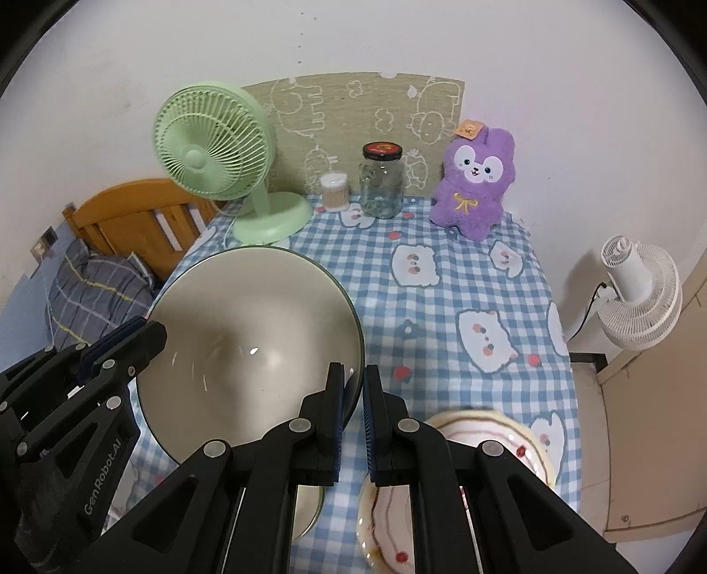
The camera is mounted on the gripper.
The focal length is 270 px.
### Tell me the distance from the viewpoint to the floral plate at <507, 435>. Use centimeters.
approximately 21.5 centimeters

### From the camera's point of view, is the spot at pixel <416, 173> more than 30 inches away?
no

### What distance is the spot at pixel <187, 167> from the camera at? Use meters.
approximately 0.319 meters

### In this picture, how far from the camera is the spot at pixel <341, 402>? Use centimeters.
approximately 9.6 centimeters

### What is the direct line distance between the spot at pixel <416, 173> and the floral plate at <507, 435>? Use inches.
approximately 19.8 inches

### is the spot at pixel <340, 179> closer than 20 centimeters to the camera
no

